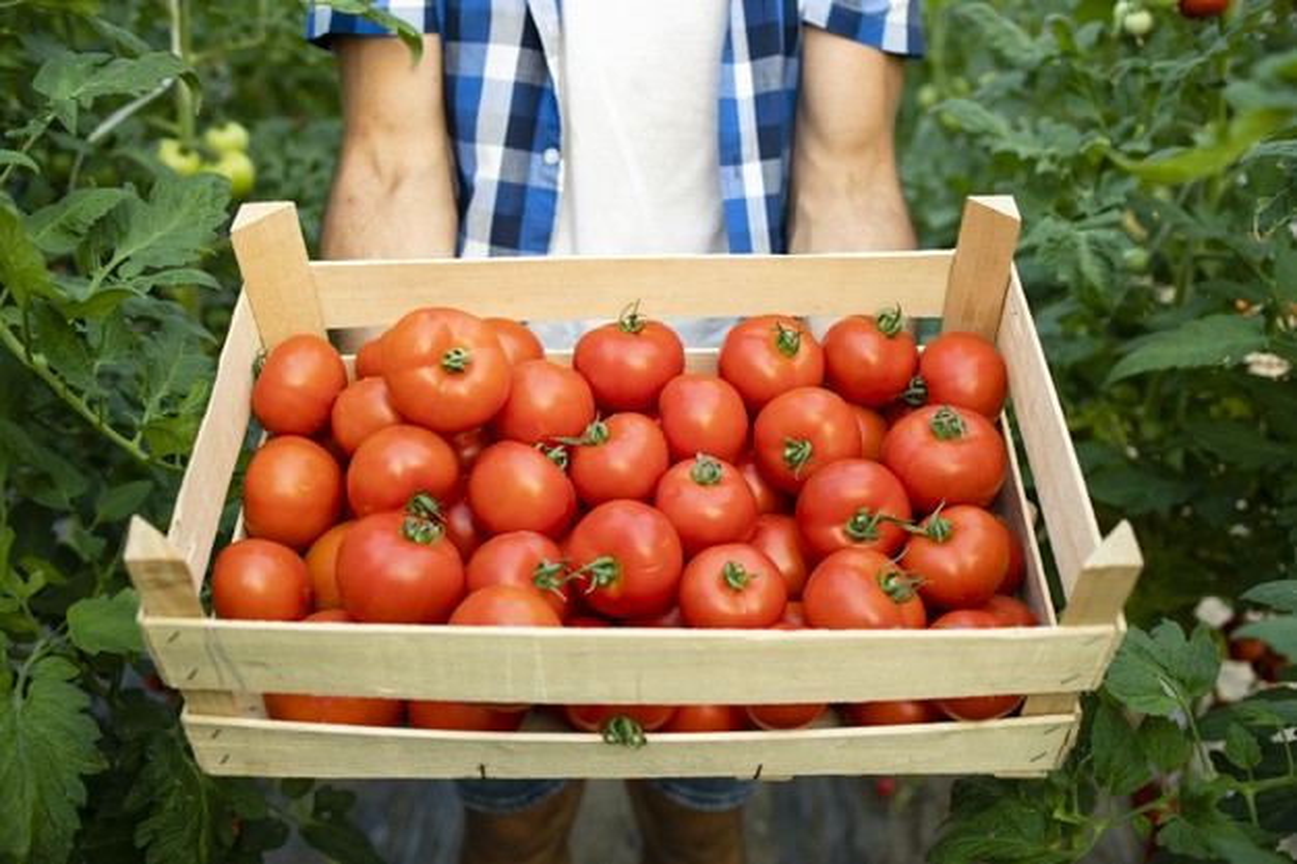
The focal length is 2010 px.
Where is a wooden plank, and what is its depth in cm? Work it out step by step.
Location: (624, 659)
Edges: (160, 659), (1097, 668)
Span in the image = √((1097 - 160)² + (668 - 659)²) = 937 px
True span ≈ 48.8 cm
Depth = focal length × true span / span in the image = 2010 × 48.8 / 937 = 104.7 cm
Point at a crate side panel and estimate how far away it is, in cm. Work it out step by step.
Location: (620, 759)
Edges: (197, 753), (1061, 753)
Span in the image = 1061 - 197 = 864 px
True span ≈ 47.5 cm
Depth = focal length × true span / span in the image = 2010 × 47.5 / 864 = 110.5 cm
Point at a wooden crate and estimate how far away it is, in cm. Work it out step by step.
Location: (632, 653)
Edges: (127, 554), (1130, 545)
Span in the image = √((1130 - 127)² + (554 - 545)²) = 1003 px
True span ≈ 54.9 cm
Depth = focal length × true span / span in the image = 2010 × 54.9 / 1003 = 110.0 cm
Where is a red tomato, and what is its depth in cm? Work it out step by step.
Location: (334, 703)
Edges: (268, 693), (402, 715)
Span in the image = √((402 - 268)² + (715 - 693)²) = 136 px
True span ≈ 7.5 cm
Depth = focal length × true span / span in the image = 2010 × 7.5 / 136 = 110.8 cm
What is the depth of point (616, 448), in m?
1.210
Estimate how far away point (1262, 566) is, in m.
1.615
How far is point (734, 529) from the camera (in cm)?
118.5
